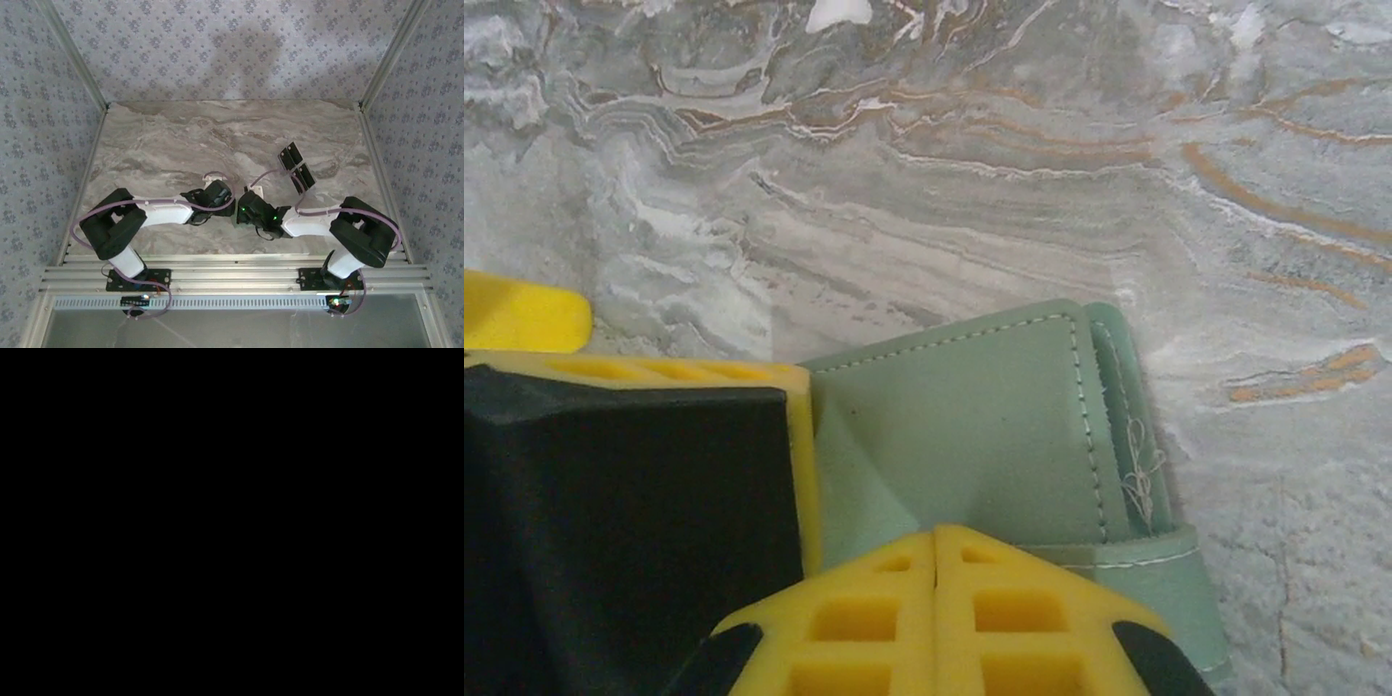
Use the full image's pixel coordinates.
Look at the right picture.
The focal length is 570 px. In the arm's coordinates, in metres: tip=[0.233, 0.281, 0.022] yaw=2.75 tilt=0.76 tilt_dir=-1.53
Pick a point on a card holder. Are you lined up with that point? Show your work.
Card holder: pixel (971, 421)
Going straight down, the gripper lands at: (956, 555)
Offset right in the picture ≈ 0.006 m
Offset up in the picture ≈ 0.023 m
Picture right, in the arm's axes = (cos(yaw), sin(yaw)) = (cos(2.75), sin(2.75)) = (-0.924, 0.382)
Picture up, in the arm's axes = (-sin(yaw), cos(yaw)) = (-0.382, -0.924)
Move = offset right * picture right + offset up * picture up = 0.006 * (-0.924, 0.382) + 0.023 * (-0.382, -0.924) = (-0.014, -0.019) m
Goal = tip + move = (0.233, 0.281) + (-0.014, -0.019) = (0.219, 0.262) m
Distance to move = sqrt((-0.014)^2 + (-0.019)^2) = 0.024 m
Lined up (within 0.02 m)? 0.024 >= 0.02, so no
